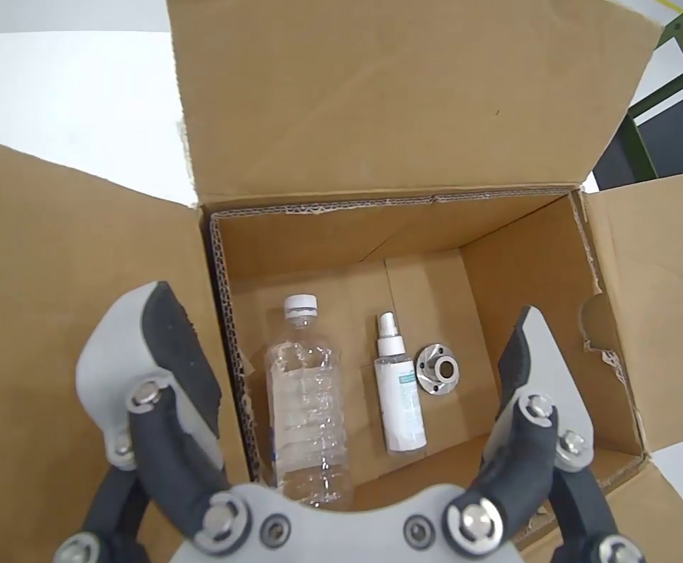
- the cardboard box at pixel (x=347, y=234) distance from pixel (x=556, y=128) (cm): 15.8
- spatial distance pixel (x=460, y=199) to pixel (x=530, y=362) (cm): 17.8
- 3D distance between pixel (x=186, y=192) and pixel (x=468, y=345) (cm): 35.2
- extra camera distance pixel (x=365, y=339) compared to the cardboard box at pixel (x=347, y=234) (cm): 9.2
- lens-to-pixel (x=460, y=199) distance (cm): 24.6
- pixel (x=556, y=128) depth value (cm): 21.3
- depth reading for pixel (x=186, y=192) (cm): 33.9
